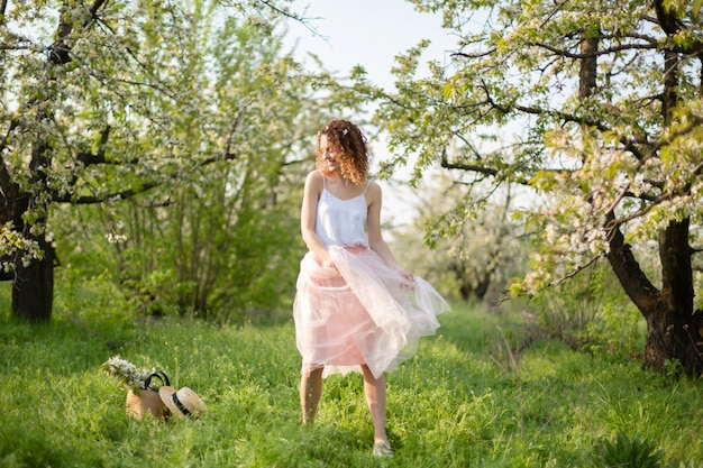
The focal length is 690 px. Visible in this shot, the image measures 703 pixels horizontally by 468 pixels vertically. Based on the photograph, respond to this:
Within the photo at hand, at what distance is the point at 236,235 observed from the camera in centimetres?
1100

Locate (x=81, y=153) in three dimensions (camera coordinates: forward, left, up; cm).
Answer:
(710, 277, 83)

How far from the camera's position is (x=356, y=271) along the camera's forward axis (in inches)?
152

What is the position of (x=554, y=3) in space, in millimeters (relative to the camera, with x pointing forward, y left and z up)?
(5859, -1718, 1951)

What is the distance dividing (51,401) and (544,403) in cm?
363

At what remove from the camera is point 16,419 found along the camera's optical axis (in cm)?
394

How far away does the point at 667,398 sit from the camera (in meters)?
5.49

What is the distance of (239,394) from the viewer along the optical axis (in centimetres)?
468

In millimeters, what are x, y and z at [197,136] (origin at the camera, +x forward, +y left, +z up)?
(9086, 2029, 1284)

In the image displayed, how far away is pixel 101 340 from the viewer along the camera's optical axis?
22.0 feet

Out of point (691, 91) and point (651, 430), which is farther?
point (691, 91)

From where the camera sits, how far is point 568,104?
19.8 feet

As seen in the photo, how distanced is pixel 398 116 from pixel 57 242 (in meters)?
4.71

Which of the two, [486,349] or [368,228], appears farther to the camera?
[486,349]

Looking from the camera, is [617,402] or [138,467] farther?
[617,402]

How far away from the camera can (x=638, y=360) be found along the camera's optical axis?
7.07m

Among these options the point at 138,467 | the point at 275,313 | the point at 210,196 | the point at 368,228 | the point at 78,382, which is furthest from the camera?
the point at 275,313

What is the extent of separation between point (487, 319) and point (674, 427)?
8.17 meters

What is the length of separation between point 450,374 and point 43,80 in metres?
4.14

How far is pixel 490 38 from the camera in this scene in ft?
18.4

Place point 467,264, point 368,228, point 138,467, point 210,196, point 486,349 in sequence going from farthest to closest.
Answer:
point 467,264 > point 210,196 > point 486,349 > point 368,228 > point 138,467

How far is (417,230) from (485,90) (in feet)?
52.6

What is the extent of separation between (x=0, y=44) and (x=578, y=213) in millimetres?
4475
